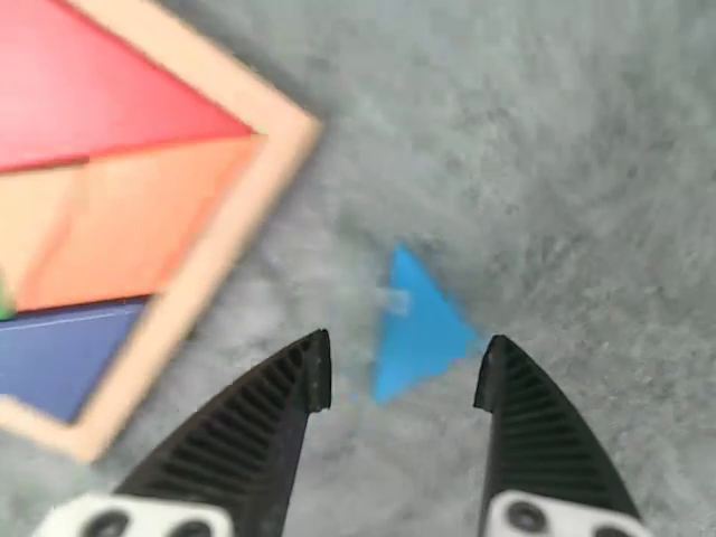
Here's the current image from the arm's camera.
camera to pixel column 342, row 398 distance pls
~15.3 cm.
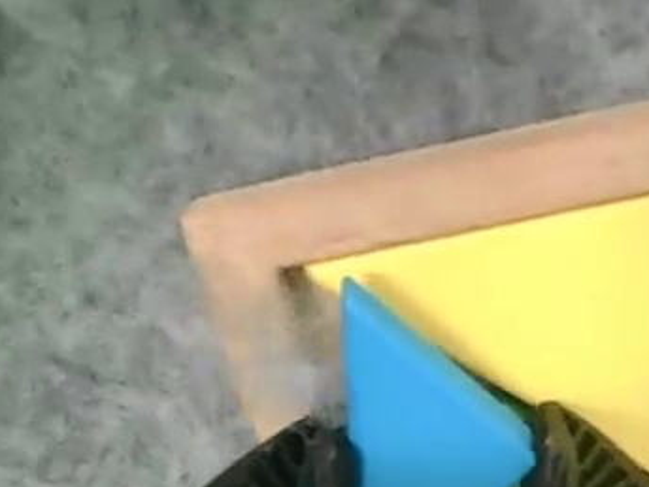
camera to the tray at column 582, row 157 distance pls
~10.9 cm.
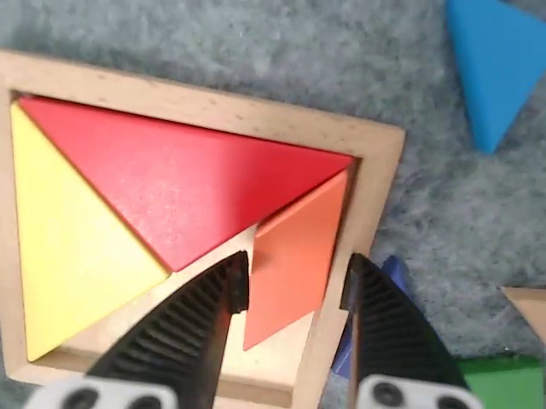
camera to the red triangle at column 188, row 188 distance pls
~11.8 cm.
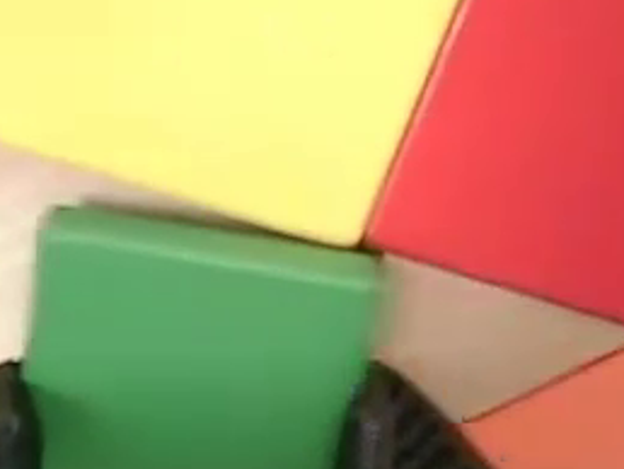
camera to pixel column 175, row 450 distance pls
~12.0 cm.
